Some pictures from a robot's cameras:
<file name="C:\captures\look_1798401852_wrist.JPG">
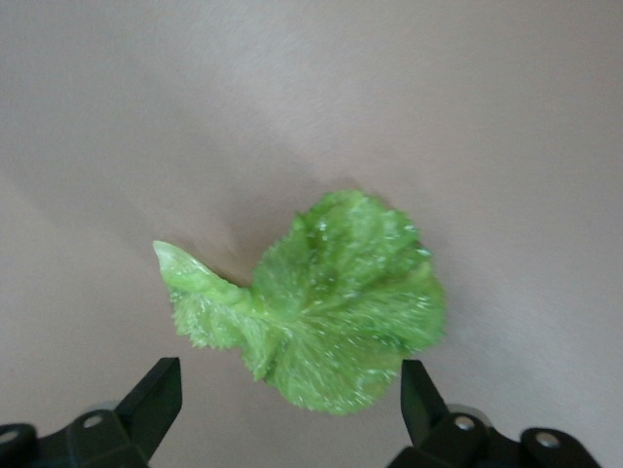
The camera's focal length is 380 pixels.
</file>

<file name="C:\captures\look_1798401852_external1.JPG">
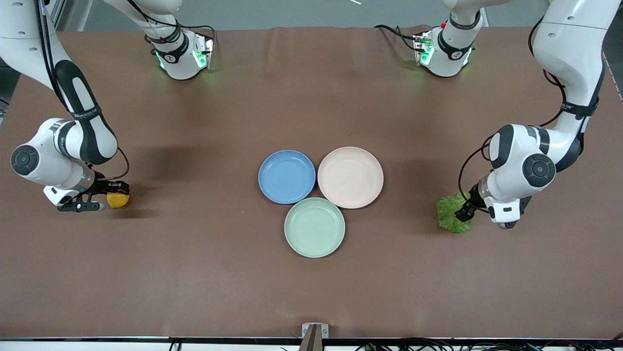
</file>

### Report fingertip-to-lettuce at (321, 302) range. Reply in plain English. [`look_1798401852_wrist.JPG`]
Straight-line range from the fingertips to the lettuce at (321, 302): 6.1 centimetres.

